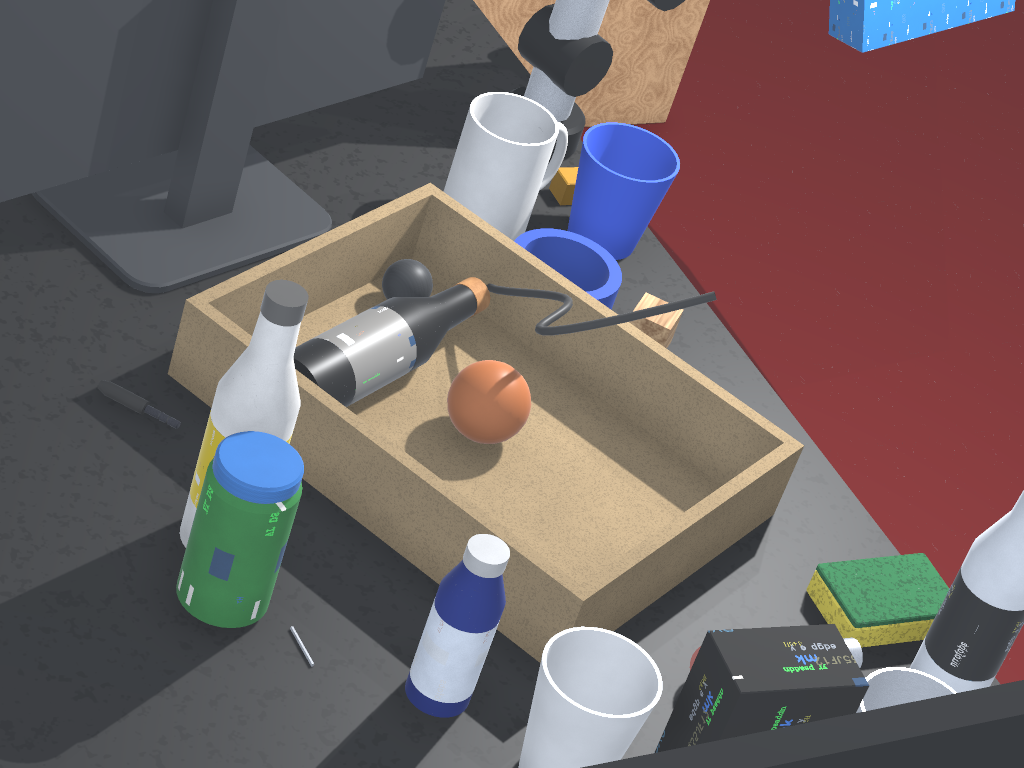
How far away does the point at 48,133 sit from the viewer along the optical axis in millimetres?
2073

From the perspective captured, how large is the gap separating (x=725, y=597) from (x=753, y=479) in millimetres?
94

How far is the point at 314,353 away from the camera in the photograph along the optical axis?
205.9 cm

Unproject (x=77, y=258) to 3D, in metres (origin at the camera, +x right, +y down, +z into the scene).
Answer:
(-0.354, -0.102, 2.175)

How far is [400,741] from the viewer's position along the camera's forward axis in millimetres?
1853

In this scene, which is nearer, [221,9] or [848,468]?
[221,9]

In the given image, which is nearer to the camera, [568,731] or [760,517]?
[568,731]

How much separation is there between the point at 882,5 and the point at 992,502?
3.190ft

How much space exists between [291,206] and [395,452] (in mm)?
394

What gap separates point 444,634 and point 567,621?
4.70 inches

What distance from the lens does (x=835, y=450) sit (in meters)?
3.453

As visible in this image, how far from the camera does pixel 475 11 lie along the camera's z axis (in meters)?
2.657

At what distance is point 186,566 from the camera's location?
1.876 metres

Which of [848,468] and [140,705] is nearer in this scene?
[140,705]

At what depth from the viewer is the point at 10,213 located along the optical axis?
86.52 inches

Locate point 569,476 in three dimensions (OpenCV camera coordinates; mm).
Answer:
(46, 74, 2124)

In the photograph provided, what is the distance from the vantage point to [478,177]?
7.550 ft
